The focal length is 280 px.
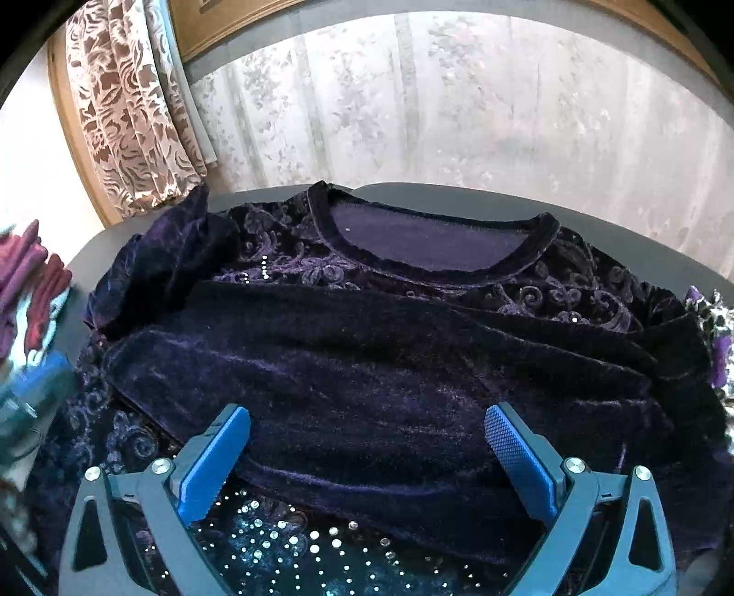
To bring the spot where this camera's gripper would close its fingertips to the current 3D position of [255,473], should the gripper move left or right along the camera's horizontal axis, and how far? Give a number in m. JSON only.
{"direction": "left", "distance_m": 0.045}

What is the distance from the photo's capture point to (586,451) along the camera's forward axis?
0.08 m

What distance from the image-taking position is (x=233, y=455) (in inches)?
3.45

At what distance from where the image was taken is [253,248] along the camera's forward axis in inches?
7.88

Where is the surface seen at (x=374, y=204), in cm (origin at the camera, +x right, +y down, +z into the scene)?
(0.5, -9.2, 21.4)

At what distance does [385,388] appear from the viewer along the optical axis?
115mm

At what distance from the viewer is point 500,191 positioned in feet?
1.26

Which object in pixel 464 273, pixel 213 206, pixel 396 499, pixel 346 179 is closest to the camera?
pixel 396 499

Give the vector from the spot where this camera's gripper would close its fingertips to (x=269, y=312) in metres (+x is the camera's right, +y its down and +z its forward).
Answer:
(-0.053, -0.040, 0.013)

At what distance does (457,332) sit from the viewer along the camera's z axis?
0.12 meters

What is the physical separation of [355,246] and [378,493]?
0.484 ft

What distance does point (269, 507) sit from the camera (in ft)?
0.29

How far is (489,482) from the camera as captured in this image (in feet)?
0.28

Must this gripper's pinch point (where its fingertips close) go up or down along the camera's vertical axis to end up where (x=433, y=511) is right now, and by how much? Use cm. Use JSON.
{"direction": "down", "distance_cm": 3.2}

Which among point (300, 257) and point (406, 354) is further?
point (300, 257)

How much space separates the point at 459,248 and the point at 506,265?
3.3 cm

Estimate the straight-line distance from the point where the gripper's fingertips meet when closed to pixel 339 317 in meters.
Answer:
0.04

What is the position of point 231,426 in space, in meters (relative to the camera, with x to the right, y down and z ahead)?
(-0.050, 0.039, 0.089)

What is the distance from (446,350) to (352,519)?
0.08m

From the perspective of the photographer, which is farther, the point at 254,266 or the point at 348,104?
the point at 348,104

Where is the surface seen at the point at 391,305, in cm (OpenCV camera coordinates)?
(1.1, -0.6, 13.1)

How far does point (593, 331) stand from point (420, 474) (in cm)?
10.9

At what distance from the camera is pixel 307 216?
202 millimetres

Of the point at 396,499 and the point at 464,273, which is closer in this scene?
the point at 396,499

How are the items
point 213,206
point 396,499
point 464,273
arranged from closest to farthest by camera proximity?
point 396,499 < point 464,273 < point 213,206

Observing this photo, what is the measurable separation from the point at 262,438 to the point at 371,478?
0.155ft

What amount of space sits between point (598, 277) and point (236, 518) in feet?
0.79
